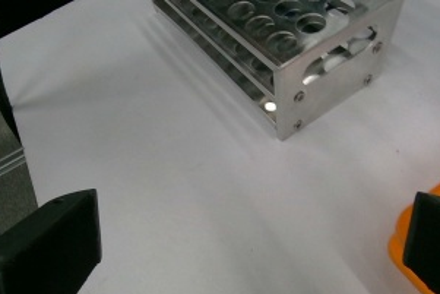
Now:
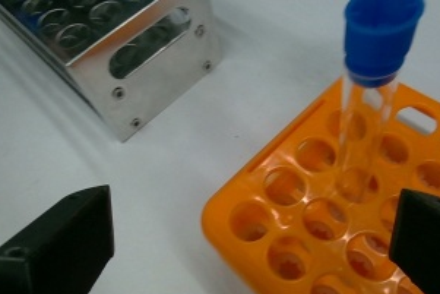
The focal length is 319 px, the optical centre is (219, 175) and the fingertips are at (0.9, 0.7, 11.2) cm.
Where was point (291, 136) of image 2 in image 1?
out of view
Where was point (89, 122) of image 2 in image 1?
[248, 116]
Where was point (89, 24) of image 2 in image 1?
[295, 32]
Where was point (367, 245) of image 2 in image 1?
out of view
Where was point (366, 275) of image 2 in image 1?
out of view
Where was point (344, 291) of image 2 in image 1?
out of view
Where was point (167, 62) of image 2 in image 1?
[343, 73]
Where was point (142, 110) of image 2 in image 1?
[307, 113]
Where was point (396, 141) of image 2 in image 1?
out of view
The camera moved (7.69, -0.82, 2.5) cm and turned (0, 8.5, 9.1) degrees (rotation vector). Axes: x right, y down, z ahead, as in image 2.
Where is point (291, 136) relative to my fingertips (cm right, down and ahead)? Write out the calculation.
Same point in image 1: out of view, so can't triangulate
Estimated depth ≈ 15.5 cm
Right of the camera = (x - centre x) * depth / focal length = (291 - 219) * 15.5 / 319 = 3.5 cm
Down from the camera = (y - centre y) * depth / focal length = (136 - 175) * 15.5 / 319 = -1.9 cm
Offset = (right, down, depth) - fingertips = (3.5, -1.9, 15.5) - (0.9, 0.7, 11.2) = (2.6, -2.6, 4.3) cm
Between the fingers? no
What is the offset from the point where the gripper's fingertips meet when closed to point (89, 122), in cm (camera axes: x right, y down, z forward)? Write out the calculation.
Same point in image 1: (248, 116)
Lens distortion: small
Without the rotation = (248, 116) rotated by (0, -8.5, -9.1) degrees = (191, 116)
Parallax in x = 191 - 89 = 102 px
Pixels from centre = 191 - 219 = -28 px
Depth = (focal length * move right - pixels from centre * move ahead) / parallax = (319 * 7.69 - (-28) * 2.5) / 102 = (2453.11 - (-70)) / 102 = 2523.11 / 102 = 24.7 cm
Right of the camera = (x - centre x) * depth / focal length = (89 - 219) * 24.7 / 319 = -10.1 cm
Down from the camera = (y - centre y) * depth / focal length = (122 - 175) * 24.7 / 319 = -4.1 cm
Offset = (right, down, depth) - fingertips = (-10.1, -4.1, 24.7) - (0.9, 0.7, 11.2) = (-11.0, -4.8, 13.5) cm
Between the fingers? no
